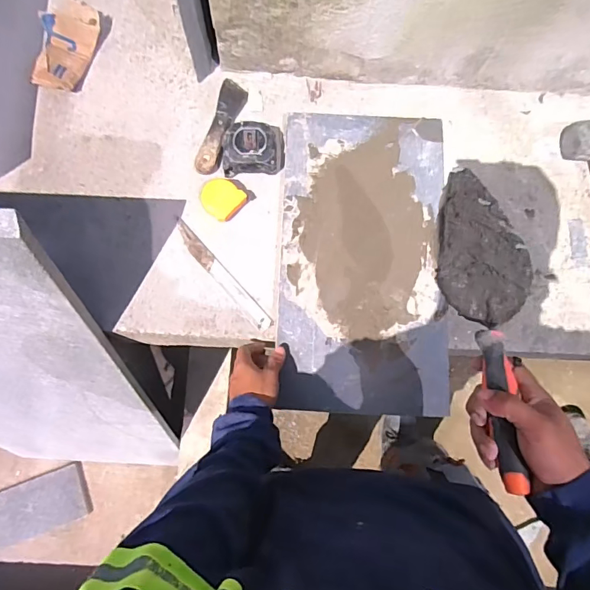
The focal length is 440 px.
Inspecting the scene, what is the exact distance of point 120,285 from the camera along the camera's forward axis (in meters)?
0.671

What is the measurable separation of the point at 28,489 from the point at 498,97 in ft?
4.745

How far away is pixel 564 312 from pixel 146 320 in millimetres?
636

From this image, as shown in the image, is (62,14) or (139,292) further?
(62,14)

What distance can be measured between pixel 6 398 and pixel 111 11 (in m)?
0.754

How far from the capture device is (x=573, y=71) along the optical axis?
699mm

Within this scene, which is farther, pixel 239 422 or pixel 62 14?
pixel 62 14

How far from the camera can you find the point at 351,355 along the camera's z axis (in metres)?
0.645

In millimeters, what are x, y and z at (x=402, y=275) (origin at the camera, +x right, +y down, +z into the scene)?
(161, -30, 669)

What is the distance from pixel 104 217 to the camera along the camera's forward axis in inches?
27.59

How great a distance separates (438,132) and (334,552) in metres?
0.632

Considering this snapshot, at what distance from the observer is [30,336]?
634mm

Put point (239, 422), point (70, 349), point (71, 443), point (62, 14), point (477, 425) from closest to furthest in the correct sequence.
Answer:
point (477, 425), point (239, 422), point (70, 349), point (62, 14), point (71, 443)

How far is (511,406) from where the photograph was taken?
1.248 ft

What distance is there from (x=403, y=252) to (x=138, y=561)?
51.8cm

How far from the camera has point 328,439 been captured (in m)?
1.303

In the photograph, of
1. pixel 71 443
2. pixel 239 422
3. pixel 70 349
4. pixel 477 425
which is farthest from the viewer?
pixel 71 443

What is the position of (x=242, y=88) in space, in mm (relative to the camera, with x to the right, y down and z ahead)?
(-89, -345, 745)

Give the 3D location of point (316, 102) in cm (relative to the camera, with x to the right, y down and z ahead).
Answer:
(3.6, -32.5, 75.2)

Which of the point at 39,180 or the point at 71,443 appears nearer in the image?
the point at 39,180

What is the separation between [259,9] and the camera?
631 millimetres

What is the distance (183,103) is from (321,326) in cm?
44.6

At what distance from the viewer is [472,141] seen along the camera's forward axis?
73.6cm
